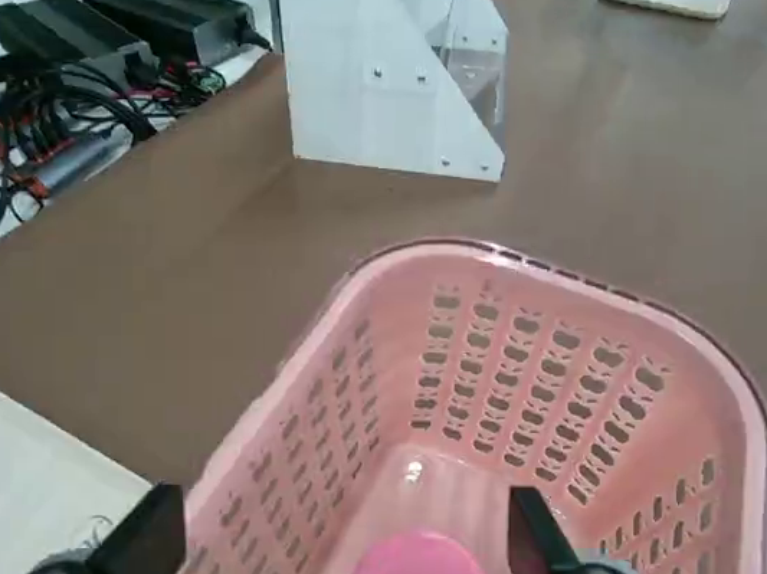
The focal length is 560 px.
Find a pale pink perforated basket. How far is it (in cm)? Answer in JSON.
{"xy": [462, 370], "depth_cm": 33.7}
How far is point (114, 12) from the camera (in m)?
0.816
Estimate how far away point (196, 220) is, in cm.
57.0
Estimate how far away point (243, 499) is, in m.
0.229
